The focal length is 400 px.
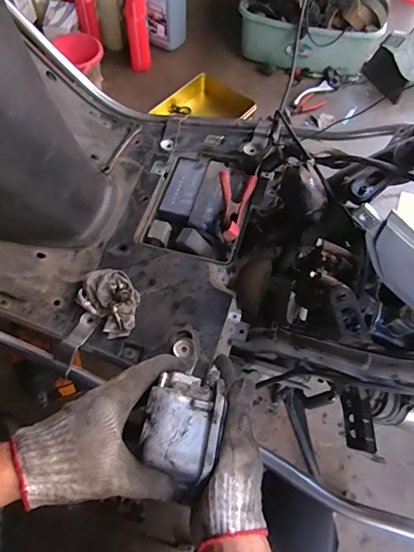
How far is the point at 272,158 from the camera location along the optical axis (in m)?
0.63

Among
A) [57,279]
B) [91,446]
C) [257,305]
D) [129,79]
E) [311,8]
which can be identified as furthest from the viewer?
[129,79]

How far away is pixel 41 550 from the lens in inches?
28.11

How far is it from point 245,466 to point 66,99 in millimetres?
662

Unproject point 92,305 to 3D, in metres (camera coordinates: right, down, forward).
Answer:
(-0.164, 0.042, 0.577)

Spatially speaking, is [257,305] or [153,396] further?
[257,305]

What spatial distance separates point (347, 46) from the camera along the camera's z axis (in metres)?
1.25

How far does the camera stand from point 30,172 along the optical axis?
1.714 ft

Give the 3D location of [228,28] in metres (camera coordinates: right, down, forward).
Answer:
(0.076, -0.877, 1.431)

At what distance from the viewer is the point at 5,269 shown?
1.962 feet

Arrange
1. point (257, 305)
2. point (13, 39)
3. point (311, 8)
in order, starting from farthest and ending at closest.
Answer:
point (311, 8), point (257, 305), point (13, 39)

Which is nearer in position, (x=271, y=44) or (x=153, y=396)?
(x=153, y=396)

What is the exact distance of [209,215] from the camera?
0.65m

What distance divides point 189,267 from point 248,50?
3.290 ft

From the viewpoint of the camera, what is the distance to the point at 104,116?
738 millimetres

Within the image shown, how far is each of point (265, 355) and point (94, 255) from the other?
30.2 centimetres

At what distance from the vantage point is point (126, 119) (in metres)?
0.75

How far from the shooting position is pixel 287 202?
2.189 feet

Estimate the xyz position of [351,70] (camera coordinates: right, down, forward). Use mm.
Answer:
(476, -673, 1321)

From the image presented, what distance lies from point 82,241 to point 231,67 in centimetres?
103.2

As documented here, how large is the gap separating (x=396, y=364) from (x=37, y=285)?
492 millimetres

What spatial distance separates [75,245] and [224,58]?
106.4 cm

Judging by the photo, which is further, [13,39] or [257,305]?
[257,305]
